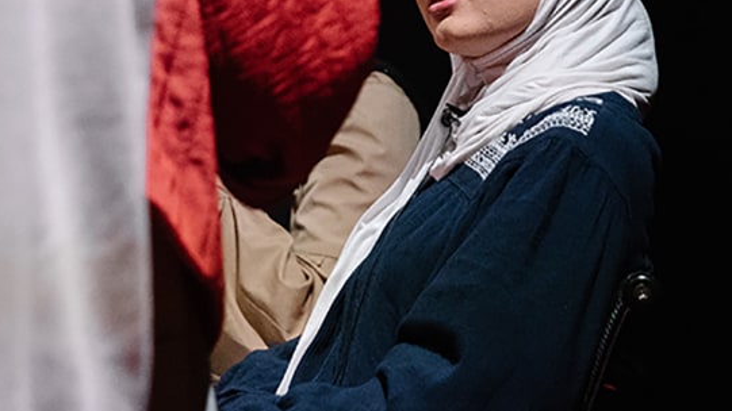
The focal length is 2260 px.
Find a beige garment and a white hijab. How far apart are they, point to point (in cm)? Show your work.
Beige garment: at (314, 227), depth ≈ 243.5 cm
White hijab: at (544, 53), depth ≈ 212.8 cm
Gap in the image plane ≈ 29.2 cm
Depth gap = 243.5 - 212.8 = 30.7 cm
Straight-line distance = sqrt(gap in the image plane^2 + depth gap^2) = sqrt(29.2^2 + 30.7^2) = 42.4 cm
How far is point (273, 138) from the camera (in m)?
1.303
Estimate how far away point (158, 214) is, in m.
1.234
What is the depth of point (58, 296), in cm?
120.1
